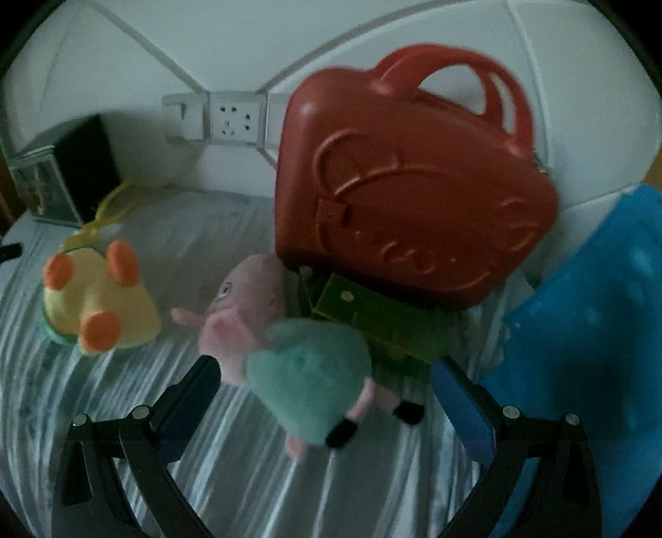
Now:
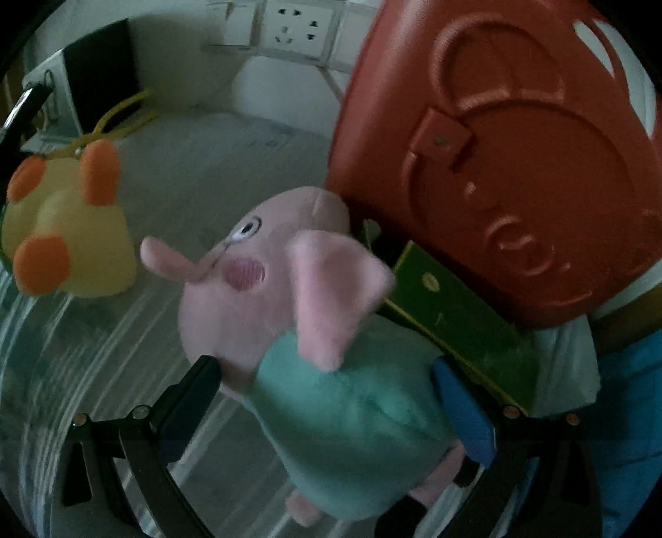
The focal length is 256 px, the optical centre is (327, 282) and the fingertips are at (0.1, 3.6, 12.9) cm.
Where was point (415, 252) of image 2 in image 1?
[336, 279]
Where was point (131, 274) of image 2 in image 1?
[157, 327]
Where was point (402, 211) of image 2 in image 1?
[323, 254]
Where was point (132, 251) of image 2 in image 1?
[156, 312]
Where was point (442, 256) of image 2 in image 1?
[358, 275]
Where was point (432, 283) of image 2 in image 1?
[348, 296]
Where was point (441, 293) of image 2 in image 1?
[356, 300]
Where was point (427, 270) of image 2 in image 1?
[344, 289]
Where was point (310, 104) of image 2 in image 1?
[257, 176]
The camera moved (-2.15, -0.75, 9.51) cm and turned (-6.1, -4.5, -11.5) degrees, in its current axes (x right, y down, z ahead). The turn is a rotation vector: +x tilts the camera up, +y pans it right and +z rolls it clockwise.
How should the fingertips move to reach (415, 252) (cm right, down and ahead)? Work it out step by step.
Same point in image 1: (336, 279)
Lens distortion: small
With the camera's turn undone = (336, 279) rotated by (6.1, 4.5, 11.5) degrees = (359, 256)
Shift in x = 359 - 415 = -56 px
Pixels from centre = 359 - 327 = 32 px
Depth = (focal length · move right - pixels from centre · move ahead) / shift = (256 · (-2.15) - 32 · 9.51) / (-56) = (-550.4 - 304.32) / (-56) = -854.72 / (-56) = 15.3 cm
Right of the camera ≈ 5.5 cm
Down from the camera ≈ -1.9 cm
From the fingertips = (right, down, depth) - fingertips = (5.5, -1.9, 15.3) - (0.1, 3.6, 12.9) = (5.4, -5.5, 2.4) cm
Would the fingertips close on that exact spot? no
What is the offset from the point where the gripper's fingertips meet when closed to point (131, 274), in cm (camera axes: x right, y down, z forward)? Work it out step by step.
Same point in image 1: (157, 327)
Lens distortion: significant, but it mostly cancels in the depth
With the camera's turn undone = (157, 327) rotated by (6.1, 4.5, 11.5) degrees = (183, 267)
Shift in x = 183 - 131 = 52 px
Pixels from centre = 183 - 327 = -144 px
Depth = (focal length · move right - pixels from centre · move ahead) / shift = (256 · (-2.15) - (-144) · 9.51) / 52 = (-550.4 - (-1369.44)) / 52 = 819.04 / 52 = 15.8 cm
Right of the camera ≈ -15.5 cm
Down from the camera ≈ -0.7 cm
From the fingertips = (right, down, depth) - fingertips = (-15.5, -0.7, 15.8) - (0.1, 3.6, 12.9) = (-15.6, -4.3, 2.9) cm
Would the fingertips close on that exact spot? no
